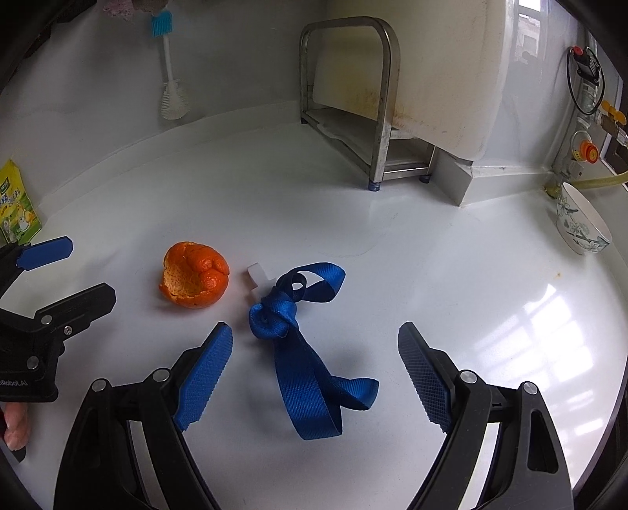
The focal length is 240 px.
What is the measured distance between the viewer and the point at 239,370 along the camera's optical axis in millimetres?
124

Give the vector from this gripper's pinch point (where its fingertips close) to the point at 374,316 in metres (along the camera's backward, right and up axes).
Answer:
(-0.017, 0.036, 0.006)

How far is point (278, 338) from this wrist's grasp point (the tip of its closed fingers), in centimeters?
2.2

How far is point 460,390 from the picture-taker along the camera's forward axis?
0.064 meters

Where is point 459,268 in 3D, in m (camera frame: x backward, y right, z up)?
(-0.169, 0.115, -0.001)

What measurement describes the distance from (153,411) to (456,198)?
283 mm

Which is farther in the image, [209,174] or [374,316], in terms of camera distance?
[209,174]

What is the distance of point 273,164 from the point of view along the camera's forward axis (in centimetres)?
25.5

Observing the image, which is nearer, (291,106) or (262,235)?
(262,235)

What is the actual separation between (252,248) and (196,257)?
52 mm

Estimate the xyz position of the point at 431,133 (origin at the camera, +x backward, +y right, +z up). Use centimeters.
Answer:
(-13.9, 8.3, 9.6)

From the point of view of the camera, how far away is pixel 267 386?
120 millimetres

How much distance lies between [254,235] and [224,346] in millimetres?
104

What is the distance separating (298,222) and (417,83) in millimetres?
147

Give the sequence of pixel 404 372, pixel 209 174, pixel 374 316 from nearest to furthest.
pixel 404 372 → pixel 374 316 → pixel 209 174

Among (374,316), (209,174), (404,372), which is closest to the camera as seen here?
(404,372)

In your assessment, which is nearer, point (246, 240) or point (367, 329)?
point (367, 329)

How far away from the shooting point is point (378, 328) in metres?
0.142

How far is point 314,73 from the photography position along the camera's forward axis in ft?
0.881

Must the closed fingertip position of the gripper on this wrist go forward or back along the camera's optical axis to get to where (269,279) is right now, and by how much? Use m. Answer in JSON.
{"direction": "forward", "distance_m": 0.028}

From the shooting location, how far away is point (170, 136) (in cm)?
28.0

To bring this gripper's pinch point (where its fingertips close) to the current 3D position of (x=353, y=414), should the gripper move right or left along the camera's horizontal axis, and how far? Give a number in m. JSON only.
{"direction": "right", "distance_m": 0.019}

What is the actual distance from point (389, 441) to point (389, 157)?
0.778 ft

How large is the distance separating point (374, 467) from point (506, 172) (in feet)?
1.051

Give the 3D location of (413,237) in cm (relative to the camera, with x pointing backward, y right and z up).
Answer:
(-18.8, 8.1, 2.5)

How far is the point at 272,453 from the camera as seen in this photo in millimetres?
97

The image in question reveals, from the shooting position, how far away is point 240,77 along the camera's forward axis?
25.5 centimetres
